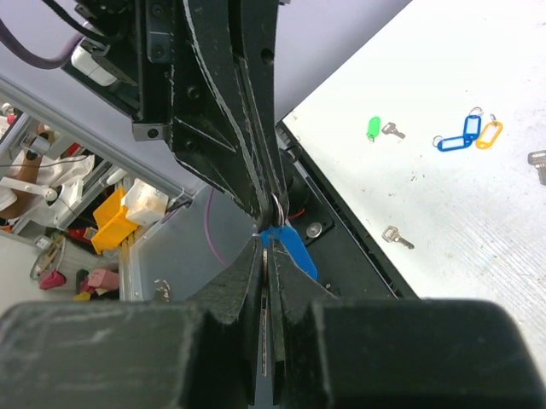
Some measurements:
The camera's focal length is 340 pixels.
**Question:** Give me the depth of point (477, 287).
A) 252 mm
B) 415 mm
**Answer:** B)

**Question:** Would you say point (356, 65) or point (475, 210) is farther from the camera?
A) point (356, 65)
B) point (475, 210)
**Answer:** A)

**Question:** Distance of point (475, 210) relative to point (39, 79)?
A) 771 mm
B) 188 mm
C) 380 mm
**Answer:** A)

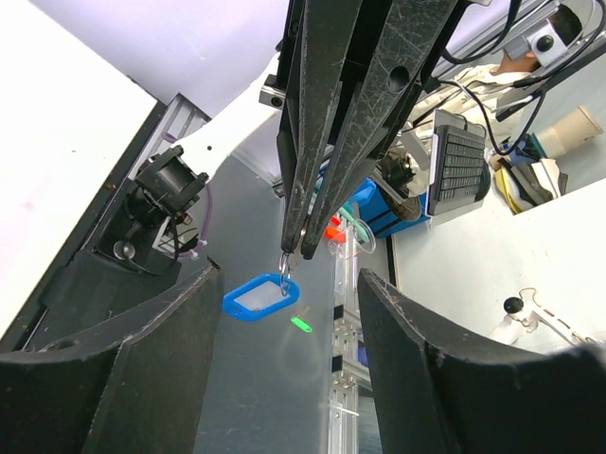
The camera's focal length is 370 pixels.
**Question:** Give me the depth of point (436, 392).
A) 253 mm
B) 62 mm
C) 125 mm
**Answer:** B)

**Question:** Would you say point (161, 387) or point (198, 208) is farther from the camera?
A) point (198, 208)
B) point (161, 387)
**Answer:** A)

**Question:** Distance of point (474, 239) relative to point (132, 346)?
A) 1235 mm
B) 2660 mm
**Answer:** B)

